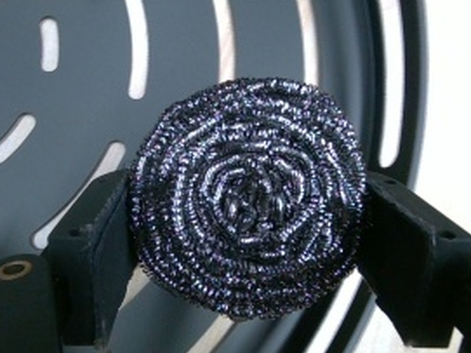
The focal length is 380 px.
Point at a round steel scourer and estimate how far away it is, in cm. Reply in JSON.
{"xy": [247, 176], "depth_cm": 7.0}
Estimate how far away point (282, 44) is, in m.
0.179
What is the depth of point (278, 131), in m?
0.071
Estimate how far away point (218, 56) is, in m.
0.176
